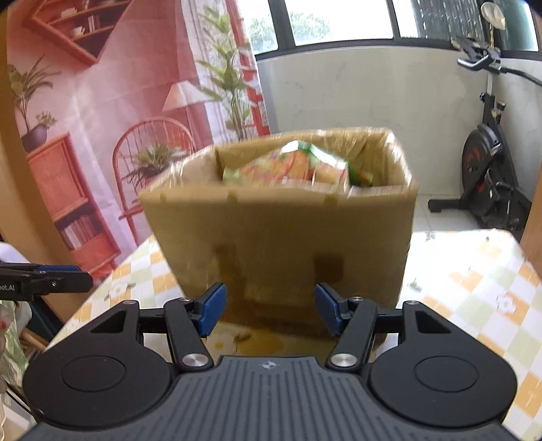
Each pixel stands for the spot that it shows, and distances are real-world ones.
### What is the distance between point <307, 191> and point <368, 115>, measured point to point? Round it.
approx 143 cm

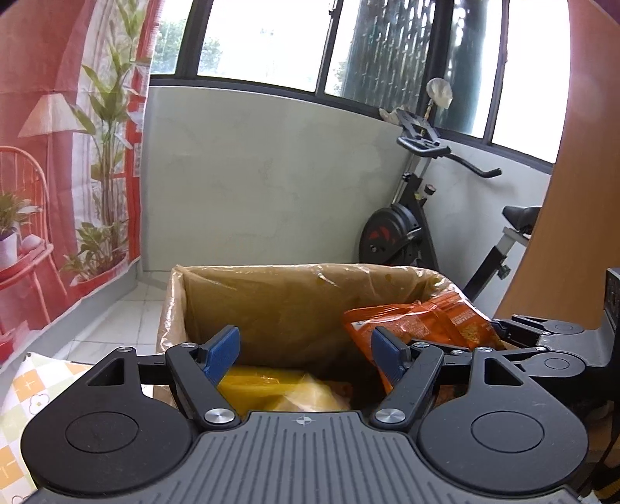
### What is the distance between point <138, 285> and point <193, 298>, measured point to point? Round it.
approx 129 cm

